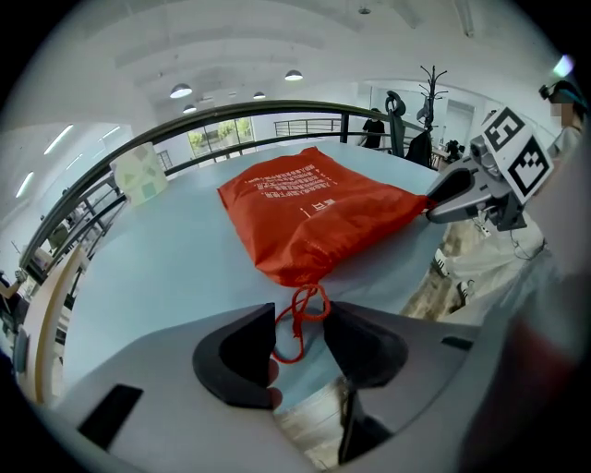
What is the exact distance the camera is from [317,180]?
25.7 centimetres

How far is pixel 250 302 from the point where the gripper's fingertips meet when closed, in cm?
5.0

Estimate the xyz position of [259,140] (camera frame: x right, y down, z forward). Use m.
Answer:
(-0.228, -0.562, 0.731)

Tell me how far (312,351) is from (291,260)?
7.2 centimetres

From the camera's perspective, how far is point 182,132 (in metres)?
0.463

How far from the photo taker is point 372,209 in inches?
5.88

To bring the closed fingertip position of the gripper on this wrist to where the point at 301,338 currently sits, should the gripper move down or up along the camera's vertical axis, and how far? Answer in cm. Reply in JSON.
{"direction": "down", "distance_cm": 2.5}

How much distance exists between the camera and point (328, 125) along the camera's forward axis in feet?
13.610

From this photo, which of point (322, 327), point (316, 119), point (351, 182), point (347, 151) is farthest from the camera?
point (316, 119)

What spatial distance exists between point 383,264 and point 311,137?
3.461 feet

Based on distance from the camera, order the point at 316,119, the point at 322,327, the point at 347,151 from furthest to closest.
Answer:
the point at 316,119
the point at 347,151
the point at 322,327

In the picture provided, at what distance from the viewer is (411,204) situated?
0.160m

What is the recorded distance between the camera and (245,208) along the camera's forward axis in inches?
6.92

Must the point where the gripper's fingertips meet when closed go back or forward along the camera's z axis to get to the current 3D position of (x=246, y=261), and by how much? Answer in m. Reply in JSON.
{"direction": "forward", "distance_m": 0.037}

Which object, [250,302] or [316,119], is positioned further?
[316,119]

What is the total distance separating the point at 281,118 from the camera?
498.4 cm

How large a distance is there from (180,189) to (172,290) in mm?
373

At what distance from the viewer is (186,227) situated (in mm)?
201

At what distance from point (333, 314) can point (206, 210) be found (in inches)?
10.58

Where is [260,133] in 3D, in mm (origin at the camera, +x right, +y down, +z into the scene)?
(-1523, -4245, 5020)

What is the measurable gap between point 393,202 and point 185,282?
0.903 feet

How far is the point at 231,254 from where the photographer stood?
0.156m

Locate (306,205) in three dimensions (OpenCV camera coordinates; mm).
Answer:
(13, -41, 195)

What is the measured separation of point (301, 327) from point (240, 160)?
2.039 ft

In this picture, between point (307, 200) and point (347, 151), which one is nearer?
point (307, 200)

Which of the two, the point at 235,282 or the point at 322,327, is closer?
the point at 322,327

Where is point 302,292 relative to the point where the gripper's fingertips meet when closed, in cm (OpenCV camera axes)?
(-0.3, -0.1, 0.9)
